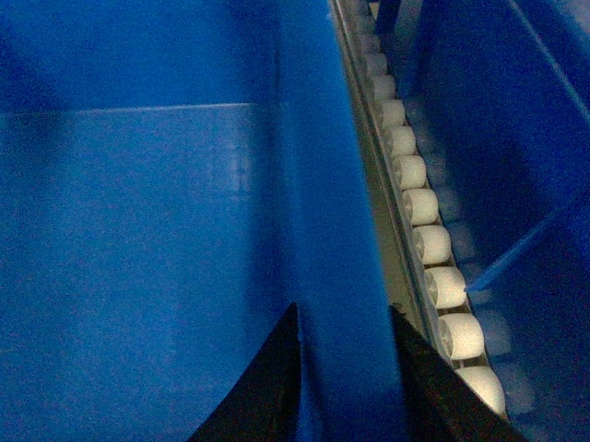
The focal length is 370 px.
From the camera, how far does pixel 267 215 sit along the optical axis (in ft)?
0.834

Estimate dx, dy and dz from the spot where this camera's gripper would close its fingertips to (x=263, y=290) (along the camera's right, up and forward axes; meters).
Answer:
(-0.033, -0.016, 0.130)

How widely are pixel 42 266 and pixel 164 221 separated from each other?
0.080 m

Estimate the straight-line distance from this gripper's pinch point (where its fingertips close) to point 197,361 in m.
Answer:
0.144

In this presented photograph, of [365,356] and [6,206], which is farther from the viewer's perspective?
[6,206]

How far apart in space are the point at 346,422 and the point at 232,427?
2.1cm

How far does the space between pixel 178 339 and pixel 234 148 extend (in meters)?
0.135

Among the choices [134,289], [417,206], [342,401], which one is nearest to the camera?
[342,401]

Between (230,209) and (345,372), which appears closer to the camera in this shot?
(345,372)

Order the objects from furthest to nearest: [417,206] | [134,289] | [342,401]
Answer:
[417,206] > [134,289] > [342,401]

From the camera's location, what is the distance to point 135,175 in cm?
25.6

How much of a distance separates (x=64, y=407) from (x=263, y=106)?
0.761 ft

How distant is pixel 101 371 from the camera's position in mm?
211

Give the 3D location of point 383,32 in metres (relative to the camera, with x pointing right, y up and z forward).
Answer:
(0.091, 0.218, 0.410)

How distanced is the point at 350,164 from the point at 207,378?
17.8cm

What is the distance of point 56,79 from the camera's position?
0.255 meters

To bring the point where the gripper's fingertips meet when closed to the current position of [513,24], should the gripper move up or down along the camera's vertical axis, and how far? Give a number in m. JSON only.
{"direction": "up", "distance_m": 0.116}

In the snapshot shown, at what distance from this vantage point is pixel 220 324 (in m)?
0.222

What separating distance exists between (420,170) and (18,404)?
1.054 feet

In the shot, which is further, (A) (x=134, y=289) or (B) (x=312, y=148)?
(A) (x=134, y=289)

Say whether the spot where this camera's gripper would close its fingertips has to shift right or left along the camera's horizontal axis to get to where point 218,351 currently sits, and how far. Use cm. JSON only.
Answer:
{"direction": "left", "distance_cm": 5.8}

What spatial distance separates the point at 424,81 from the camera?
1.054 ft

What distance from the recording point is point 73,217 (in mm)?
247

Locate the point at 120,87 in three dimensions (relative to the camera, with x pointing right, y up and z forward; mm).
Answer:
(-130, 101, 262)

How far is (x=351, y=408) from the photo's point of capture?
0.068m

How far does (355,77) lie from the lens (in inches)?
15.21

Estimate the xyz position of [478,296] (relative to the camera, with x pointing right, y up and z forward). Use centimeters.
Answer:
(12.1, -4.7, 25.4)
